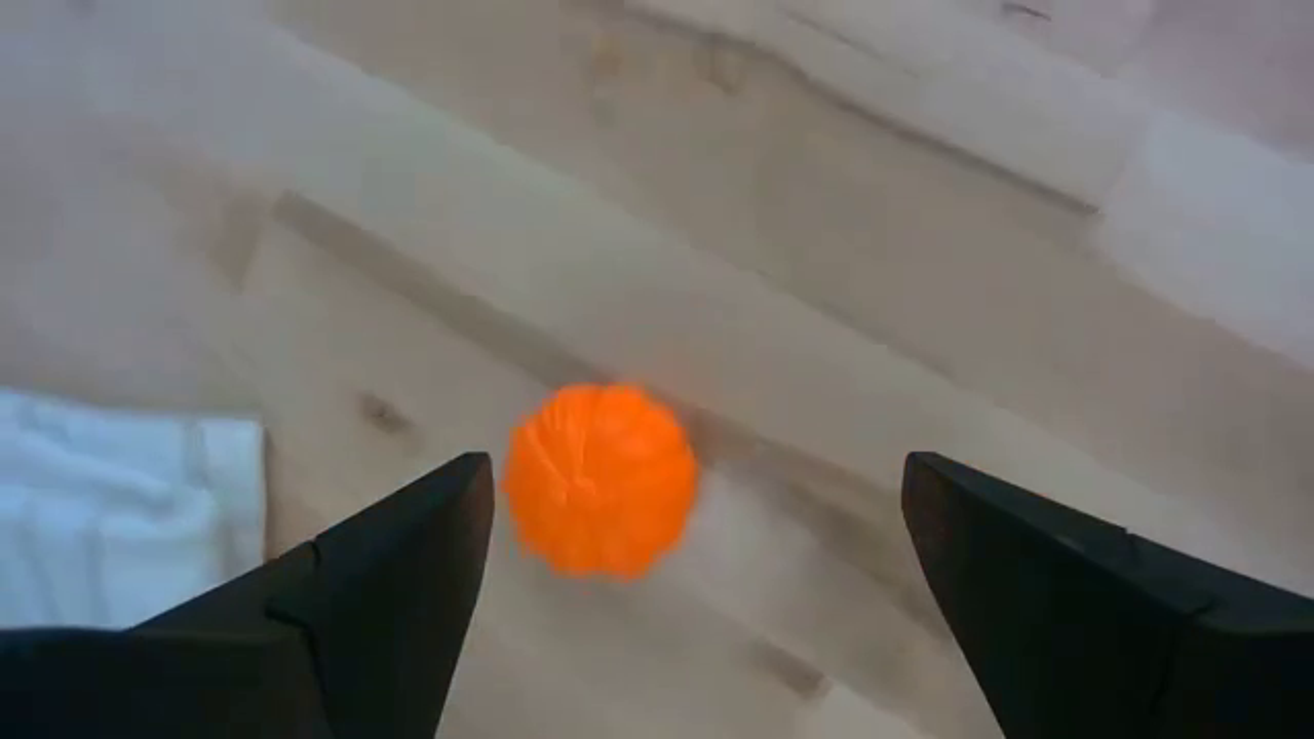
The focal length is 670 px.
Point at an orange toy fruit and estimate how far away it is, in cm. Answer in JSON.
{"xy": [600, 481], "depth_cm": 16.1}
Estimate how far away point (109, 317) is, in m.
0.230
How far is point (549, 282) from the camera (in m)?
0.200
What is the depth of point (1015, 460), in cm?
17.7
